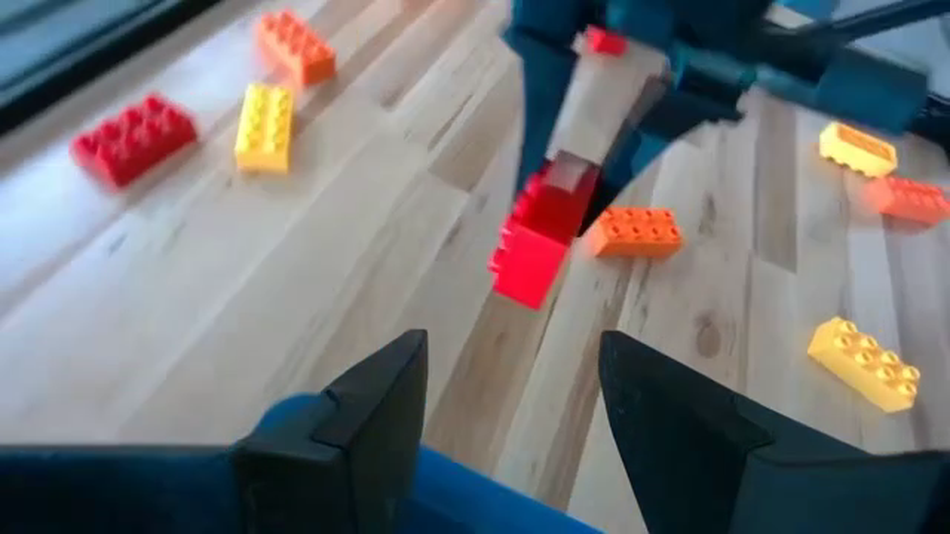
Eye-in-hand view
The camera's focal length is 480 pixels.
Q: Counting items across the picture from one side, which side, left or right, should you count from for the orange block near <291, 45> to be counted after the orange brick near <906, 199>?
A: right
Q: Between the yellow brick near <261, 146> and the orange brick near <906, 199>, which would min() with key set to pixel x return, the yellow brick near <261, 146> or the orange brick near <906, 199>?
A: the yellow brick
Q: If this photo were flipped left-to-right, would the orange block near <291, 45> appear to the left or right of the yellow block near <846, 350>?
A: right
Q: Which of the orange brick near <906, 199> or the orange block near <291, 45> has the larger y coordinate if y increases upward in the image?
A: the orange block
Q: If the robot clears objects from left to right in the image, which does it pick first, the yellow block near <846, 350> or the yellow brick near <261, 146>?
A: the yellow brick
